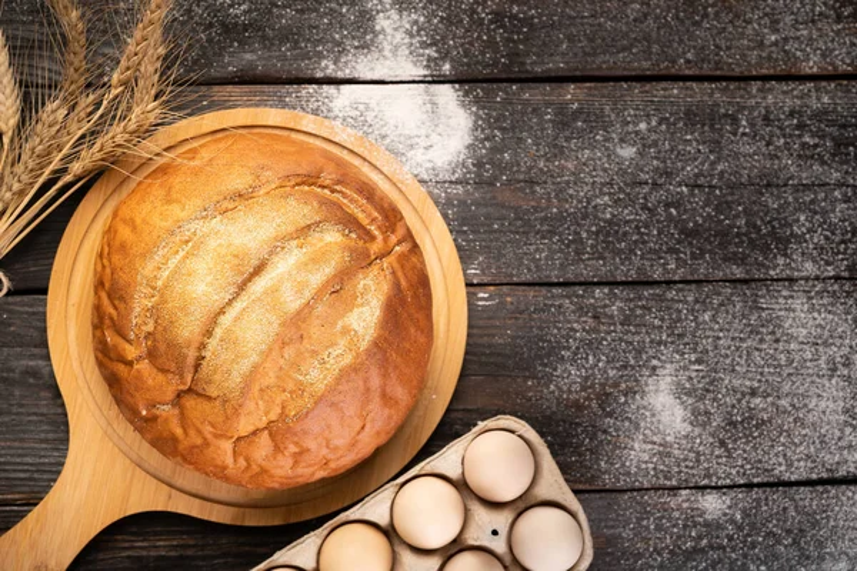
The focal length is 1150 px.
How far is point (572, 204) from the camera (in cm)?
83.0
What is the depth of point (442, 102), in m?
0.823
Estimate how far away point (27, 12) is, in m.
0.796
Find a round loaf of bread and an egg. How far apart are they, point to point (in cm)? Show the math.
Round loaf of bread: at (262, 311), depth ~ 68.9 cm
Egg: at (427, 513), depth ~ 71.4 cm
Difference across the image ~ 16.0 cm
Depth difference = 71.4 - 68.9 = 2.5 cm
Straight-line distance = sqrt(difference across the image**2 + depth difference**2) = sqrt(16.0**2 + 2.5**2) = 16.2 cm
